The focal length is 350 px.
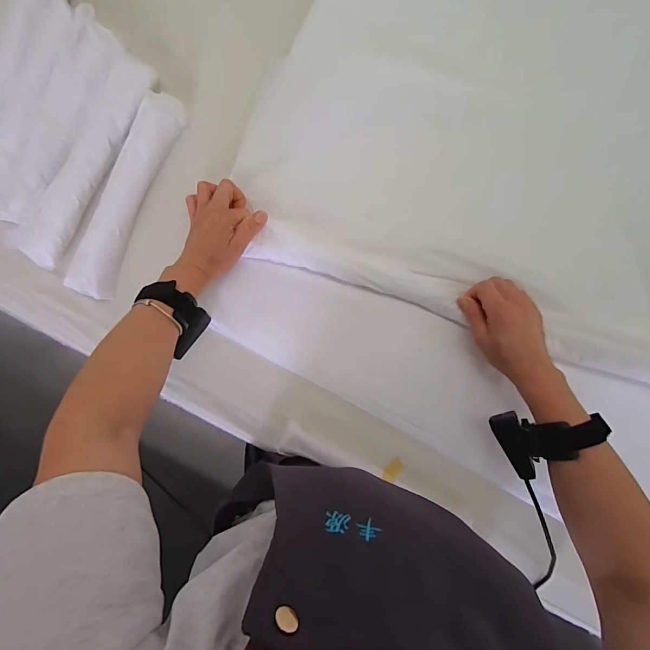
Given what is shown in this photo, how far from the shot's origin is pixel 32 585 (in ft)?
0.57

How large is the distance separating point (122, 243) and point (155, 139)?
0.14 metres

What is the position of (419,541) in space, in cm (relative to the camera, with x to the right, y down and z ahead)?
(6.7, 15.3, 24.7)

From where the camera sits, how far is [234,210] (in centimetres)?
42.4

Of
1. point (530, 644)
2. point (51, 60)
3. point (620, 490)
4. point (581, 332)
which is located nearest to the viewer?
point (530, 644)

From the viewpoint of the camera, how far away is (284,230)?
0.45 m

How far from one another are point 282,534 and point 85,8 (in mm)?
608

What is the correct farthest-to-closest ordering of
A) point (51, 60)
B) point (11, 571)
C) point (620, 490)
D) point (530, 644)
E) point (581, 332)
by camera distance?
point (51, 60)
point (581, 332)
point (620, 490)
point (530, 644)
point (11, 571)

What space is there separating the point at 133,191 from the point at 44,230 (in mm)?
126

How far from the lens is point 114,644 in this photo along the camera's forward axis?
0.15 m

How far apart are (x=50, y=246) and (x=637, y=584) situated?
0.71 metres

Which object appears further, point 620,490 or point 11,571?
point 620,490

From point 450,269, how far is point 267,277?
0.746 ft

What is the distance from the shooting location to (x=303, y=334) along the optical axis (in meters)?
0.47

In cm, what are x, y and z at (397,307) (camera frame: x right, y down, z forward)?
(9.5, -2.2, 46.1)

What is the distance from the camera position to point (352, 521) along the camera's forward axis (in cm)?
23.5

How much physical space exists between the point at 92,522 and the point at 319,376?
0.30 metres

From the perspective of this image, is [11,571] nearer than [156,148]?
Yes

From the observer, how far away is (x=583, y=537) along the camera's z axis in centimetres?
32.2

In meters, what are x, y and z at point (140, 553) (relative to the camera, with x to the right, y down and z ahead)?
(-0.107, 0.133, 0.204)

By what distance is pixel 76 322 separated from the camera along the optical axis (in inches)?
19.76

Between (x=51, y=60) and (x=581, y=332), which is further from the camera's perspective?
(x=51, y=60)

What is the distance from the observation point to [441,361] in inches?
18.16
